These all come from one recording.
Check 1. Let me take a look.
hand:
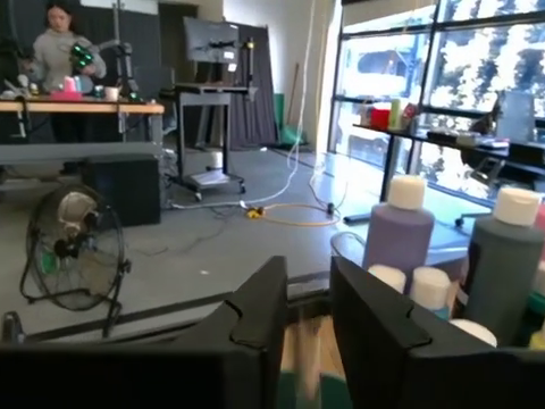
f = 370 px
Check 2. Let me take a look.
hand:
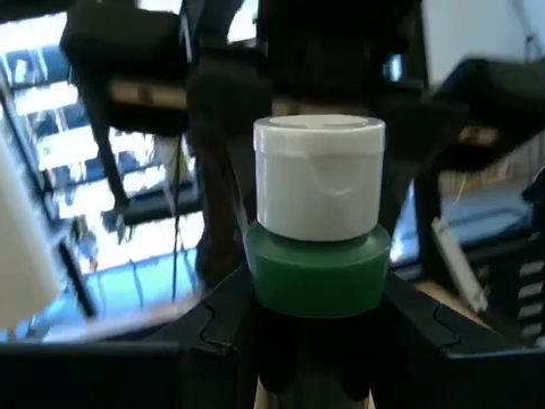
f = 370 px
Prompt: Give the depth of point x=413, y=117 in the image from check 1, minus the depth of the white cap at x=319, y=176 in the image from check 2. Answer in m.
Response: 2.40 meters

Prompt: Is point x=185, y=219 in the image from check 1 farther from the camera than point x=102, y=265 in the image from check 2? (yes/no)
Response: yes

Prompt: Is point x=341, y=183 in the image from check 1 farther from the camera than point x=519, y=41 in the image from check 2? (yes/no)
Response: yes

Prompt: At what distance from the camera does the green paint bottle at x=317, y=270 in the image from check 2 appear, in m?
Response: 0.07 meters

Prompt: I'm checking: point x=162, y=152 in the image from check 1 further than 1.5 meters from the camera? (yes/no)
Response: yes

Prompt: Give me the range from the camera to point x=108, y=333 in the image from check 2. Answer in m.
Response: 0.67 meters

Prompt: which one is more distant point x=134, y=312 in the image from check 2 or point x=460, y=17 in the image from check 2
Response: point x=460, y=17 in the image from check 2

